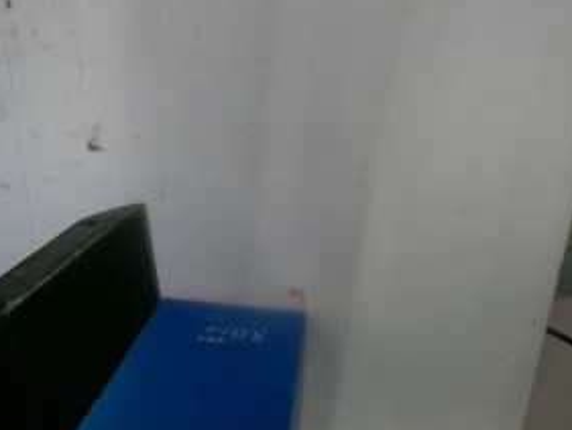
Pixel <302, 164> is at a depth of 23.1cm.
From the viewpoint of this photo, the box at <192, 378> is 20.2cm away.
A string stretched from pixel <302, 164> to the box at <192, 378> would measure 11.4cm.
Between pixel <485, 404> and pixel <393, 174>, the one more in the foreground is pixel <393, 174>.
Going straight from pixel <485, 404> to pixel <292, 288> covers 14.1cm.
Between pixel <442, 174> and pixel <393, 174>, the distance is 2.5cm.
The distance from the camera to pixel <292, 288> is 25.4cm.
